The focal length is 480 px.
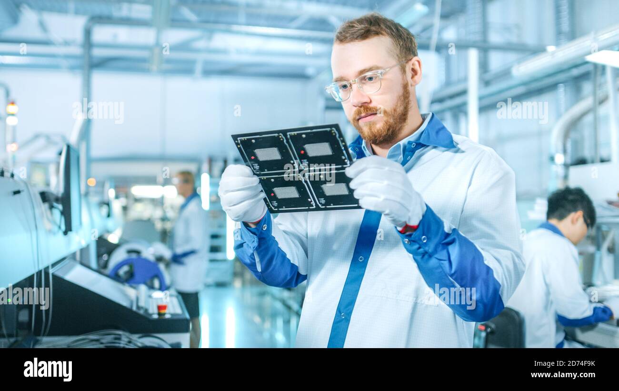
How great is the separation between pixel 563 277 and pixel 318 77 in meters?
4.66

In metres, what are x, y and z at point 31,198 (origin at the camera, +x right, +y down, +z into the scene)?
(-0.99, 0.01, 1.71)

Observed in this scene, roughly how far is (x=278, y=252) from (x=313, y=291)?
0.15 metres

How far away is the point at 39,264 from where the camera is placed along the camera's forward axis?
66.0 inches

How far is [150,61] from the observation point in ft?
16.8

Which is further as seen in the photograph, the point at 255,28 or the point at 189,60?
the point at 189,60

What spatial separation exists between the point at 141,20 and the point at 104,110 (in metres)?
3.55

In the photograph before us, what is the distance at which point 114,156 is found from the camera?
27.1 feet

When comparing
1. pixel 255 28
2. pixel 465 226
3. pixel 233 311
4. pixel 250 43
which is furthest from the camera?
pixel 250 43

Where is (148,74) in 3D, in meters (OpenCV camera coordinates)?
(-2.86, -2.15, 8.52)

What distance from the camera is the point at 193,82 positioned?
28.5ft

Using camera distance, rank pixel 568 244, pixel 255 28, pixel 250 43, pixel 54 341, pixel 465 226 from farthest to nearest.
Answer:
pixel 250 43
pixel 255 28
pixel 568 244
pixel 54 341
pixel 465 226

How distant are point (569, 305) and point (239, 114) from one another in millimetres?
6895

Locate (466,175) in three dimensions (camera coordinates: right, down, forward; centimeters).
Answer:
(39, -5, 118)

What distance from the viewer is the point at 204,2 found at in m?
6.30

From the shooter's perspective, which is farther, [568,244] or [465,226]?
[568,244]

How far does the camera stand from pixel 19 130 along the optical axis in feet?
25.0

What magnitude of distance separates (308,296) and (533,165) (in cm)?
537

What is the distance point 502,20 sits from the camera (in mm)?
6355

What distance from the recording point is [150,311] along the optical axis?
2.02 metres

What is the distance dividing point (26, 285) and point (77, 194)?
55cm

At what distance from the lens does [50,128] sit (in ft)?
25.3

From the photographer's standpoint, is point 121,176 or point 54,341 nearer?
point 54,341
